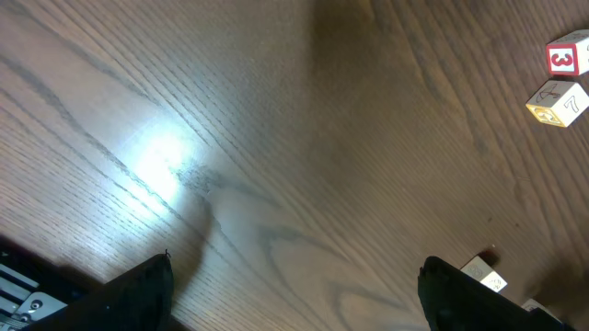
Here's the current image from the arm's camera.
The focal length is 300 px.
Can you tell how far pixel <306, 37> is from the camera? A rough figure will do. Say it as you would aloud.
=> Two hundred fifty-four millimetres.
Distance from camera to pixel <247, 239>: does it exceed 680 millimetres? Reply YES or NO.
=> NO.
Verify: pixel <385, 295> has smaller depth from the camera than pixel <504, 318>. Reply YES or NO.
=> NO.
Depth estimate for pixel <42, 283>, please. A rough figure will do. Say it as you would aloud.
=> Two hundred eighty-five millimetres.
